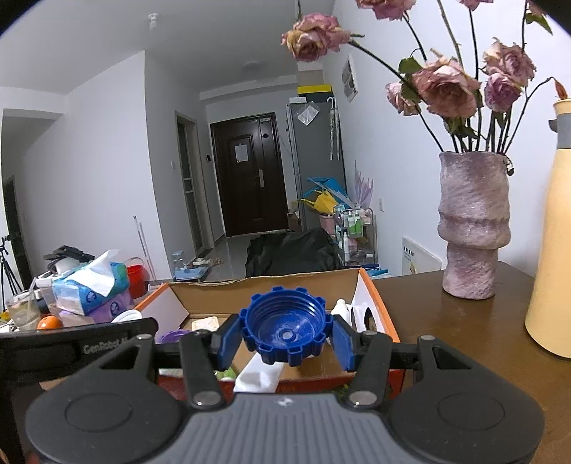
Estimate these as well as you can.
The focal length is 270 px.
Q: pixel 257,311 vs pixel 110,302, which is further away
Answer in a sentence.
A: Between pixel 110,302 and pixel 257,311, the one that lies farther from the camera is pixel 110,302.
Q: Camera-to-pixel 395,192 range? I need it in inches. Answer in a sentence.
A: The camera depth at pixel 395,192 is 54.0 inches.
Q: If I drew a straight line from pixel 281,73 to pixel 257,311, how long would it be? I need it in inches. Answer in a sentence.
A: The Euclidean distance from pixel 281,73 to pixel 257,311 measures 180.0 inches.
